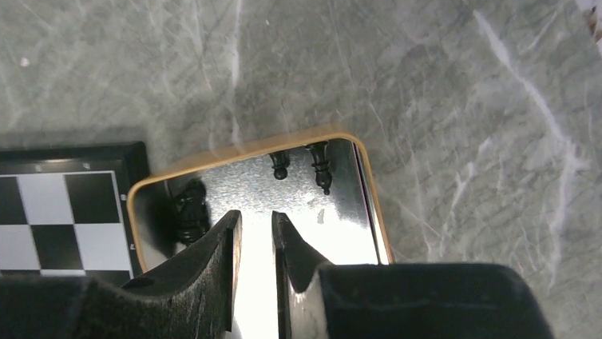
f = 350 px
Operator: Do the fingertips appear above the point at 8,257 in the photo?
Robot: Yes
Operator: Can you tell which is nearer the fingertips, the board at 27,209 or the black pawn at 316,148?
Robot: The black pawn
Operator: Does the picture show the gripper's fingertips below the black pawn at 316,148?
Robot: Yes
